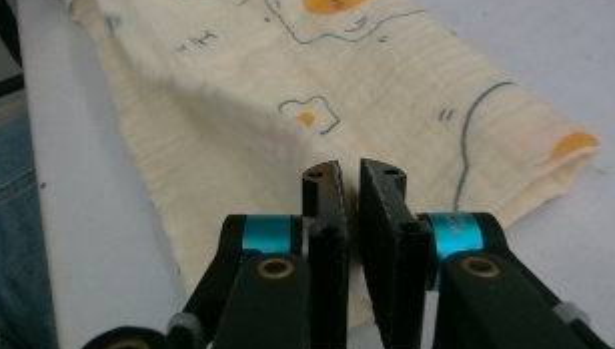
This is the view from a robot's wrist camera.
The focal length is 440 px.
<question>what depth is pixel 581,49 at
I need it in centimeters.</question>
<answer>18 centimeters.</answer>
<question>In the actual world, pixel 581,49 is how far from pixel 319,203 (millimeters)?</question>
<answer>159 millimeters.</answer>
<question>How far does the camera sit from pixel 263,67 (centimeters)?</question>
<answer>21 centimeters.</answer>
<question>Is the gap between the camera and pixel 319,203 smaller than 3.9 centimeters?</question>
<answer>No.</answer>
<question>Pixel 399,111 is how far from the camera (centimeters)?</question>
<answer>17 centimeters.</answer>
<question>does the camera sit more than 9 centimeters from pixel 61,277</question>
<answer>Yes.</answer>
